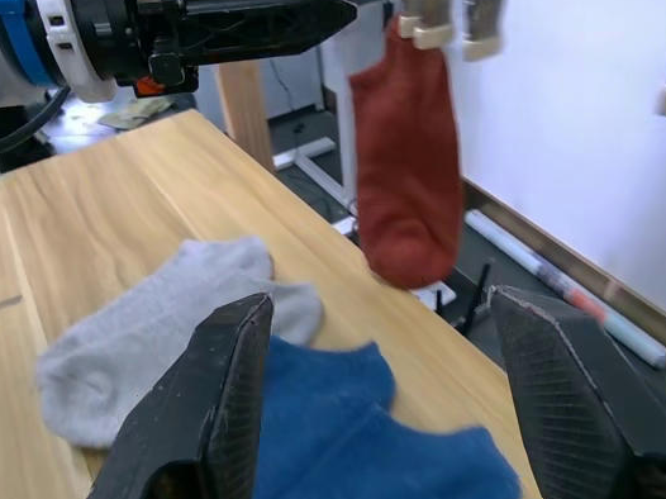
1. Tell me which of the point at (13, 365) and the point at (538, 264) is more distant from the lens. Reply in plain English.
The point at (538, 264) is the more distant one.
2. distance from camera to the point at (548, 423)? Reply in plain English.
Around 7.5 centimetres.
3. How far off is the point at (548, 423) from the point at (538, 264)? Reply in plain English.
They're about 121.9 centimetres apart.
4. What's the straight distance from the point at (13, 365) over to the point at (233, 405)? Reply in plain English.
Looks like 36.3 centimetres.
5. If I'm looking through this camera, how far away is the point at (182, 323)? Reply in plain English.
The depth is 35.2 centimetres.
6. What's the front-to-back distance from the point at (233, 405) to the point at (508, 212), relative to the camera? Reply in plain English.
Estimated 121.1 centimetres.
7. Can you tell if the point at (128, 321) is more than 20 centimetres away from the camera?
Yep.
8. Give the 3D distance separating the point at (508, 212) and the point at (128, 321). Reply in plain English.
110.8 centimetres
